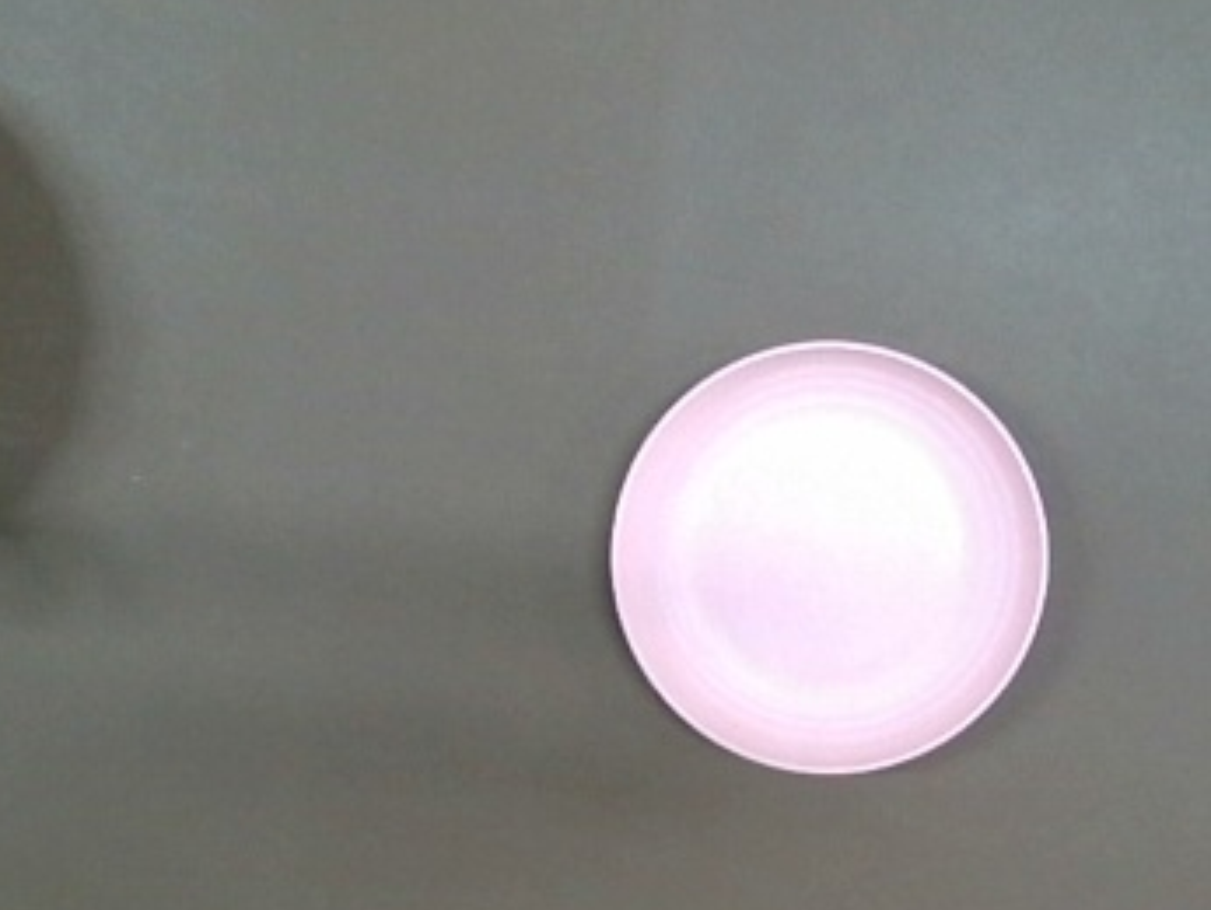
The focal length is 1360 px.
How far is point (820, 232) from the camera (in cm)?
60.4
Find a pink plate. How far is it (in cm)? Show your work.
Location: (827, 554)
Opposite edges: (633, 459), (1025, 655)
Size in the image = √((1025 - 633)² + (655 - 459)²) = 438 px
Real size ≈ 19.7 cm
Distance = focal length · real size / size in the image = 1360 · 19.7 / 438 = 61.2 cm
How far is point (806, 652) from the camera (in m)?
0.630
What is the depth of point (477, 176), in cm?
60.4
